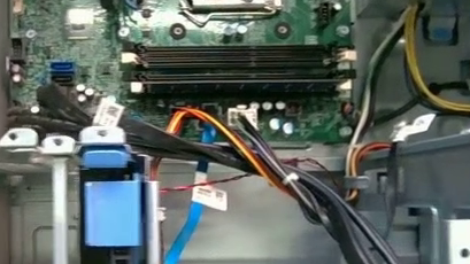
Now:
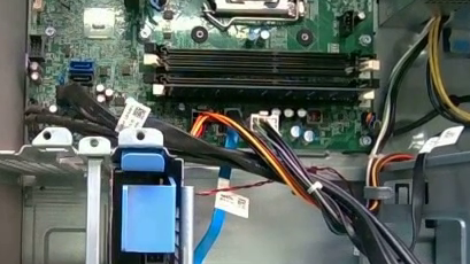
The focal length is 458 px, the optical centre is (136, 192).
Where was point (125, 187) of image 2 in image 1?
[89, 184]
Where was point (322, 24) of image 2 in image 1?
[299, 17]
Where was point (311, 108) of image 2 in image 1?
[290, 100]
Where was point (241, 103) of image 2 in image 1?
[221, 98]
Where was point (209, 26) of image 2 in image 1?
[187, 23]
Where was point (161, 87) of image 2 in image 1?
[139, 85]
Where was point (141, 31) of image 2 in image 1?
[120, 30]
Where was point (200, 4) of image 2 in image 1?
[177, 1]
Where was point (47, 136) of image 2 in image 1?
[13, 136]
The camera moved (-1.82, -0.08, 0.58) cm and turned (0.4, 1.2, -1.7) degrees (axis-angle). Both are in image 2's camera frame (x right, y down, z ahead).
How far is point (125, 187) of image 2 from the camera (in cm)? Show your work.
In image 1: (89, 184)
Lens distortion: small
Corrected for the turn = (89, 184) rotated by (-0.4, -1.2, 1.7) degrees = (80, 186)
Shift in x = 80 - 125 = -45 px
Pixels from centre = 80 - 136 = -56 px
Depth = (focal length * move right - pixels from centre * move ahead) / shift = (458 * (-1.82) - (-56) * 0.58) / (-45) = (-833.56 - (-32.48)) / (-45) = -801.08 / (-45) = 17.8 cm
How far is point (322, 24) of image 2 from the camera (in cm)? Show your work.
In image 1: (299, 17)
Lens distortion: small
Corrected for the turn = (299, 17) rotated by (-0.4, -1.2, 1.7) degrees = (293, 27)
Shift in x = 293 - 322 = -29 px
Pixels from centre = 293 - 136 = 157 px
Depth = (focal length * move right - pixels from centre * move ahead) / shift = (458 * (-1.82) - 157 * 0.58) / (-29) = (-833.56 - 91.06) / (-29) = -924.62 / (-29) = 31.9 cm
